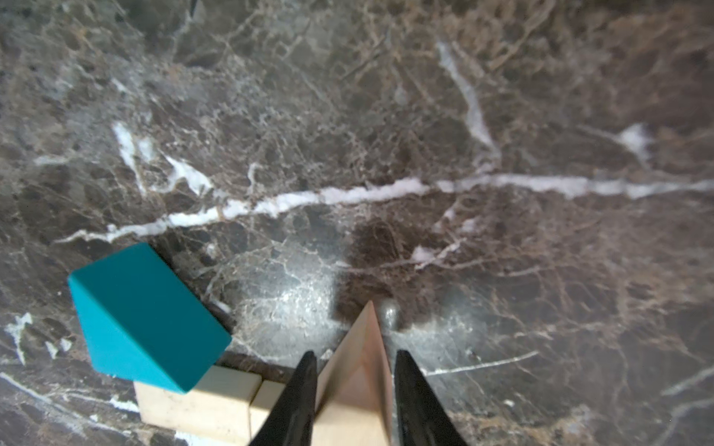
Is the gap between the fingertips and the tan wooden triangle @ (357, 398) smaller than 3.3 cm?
Yes
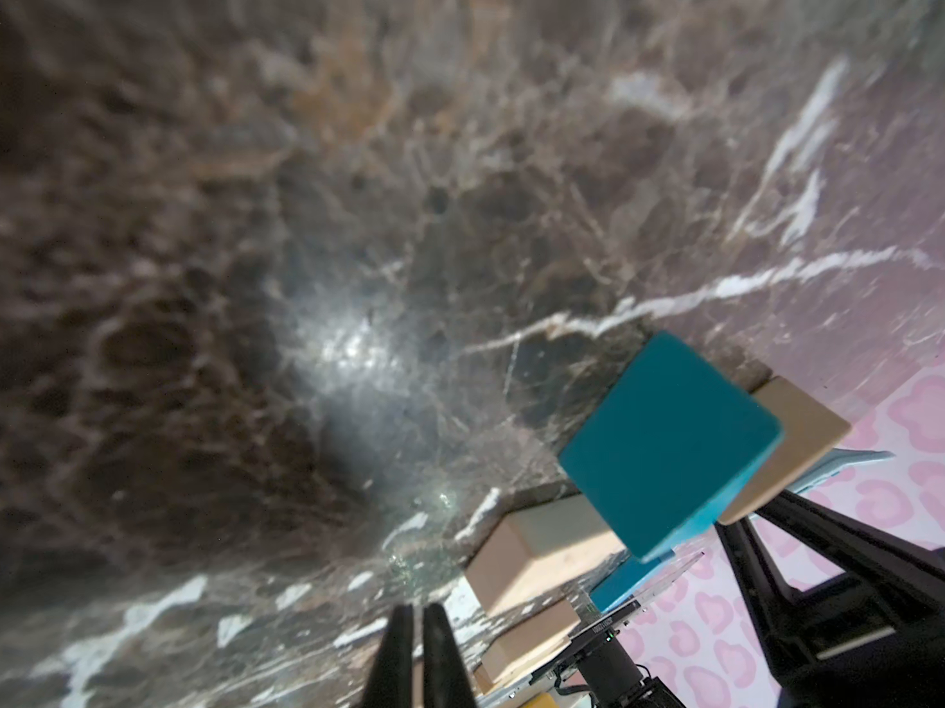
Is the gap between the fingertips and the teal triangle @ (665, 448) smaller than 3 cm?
No
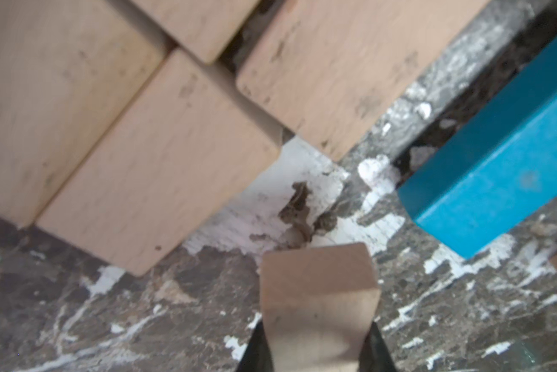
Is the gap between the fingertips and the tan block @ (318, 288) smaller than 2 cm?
No
